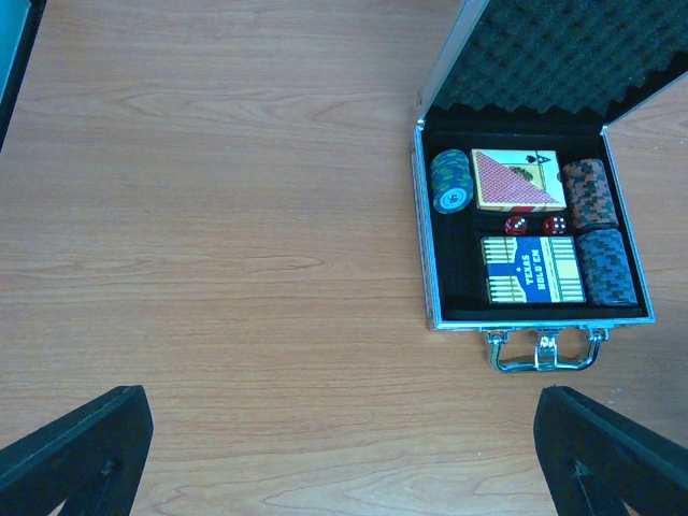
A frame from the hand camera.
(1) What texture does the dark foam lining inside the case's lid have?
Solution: It has a bumpy, egg-crate texture.
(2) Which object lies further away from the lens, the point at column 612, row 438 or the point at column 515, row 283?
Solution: The point at column 515, row 283
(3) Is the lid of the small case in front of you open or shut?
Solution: The lid of the case is open.
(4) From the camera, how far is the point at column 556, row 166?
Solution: 43.1 cm
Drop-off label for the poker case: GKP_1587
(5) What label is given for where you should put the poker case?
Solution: The poker case should go to GKP_1587.
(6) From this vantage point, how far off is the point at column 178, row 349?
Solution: 37.0 cm
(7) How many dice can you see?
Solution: Two dice.
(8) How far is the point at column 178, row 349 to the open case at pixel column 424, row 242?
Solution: 24.5 cm
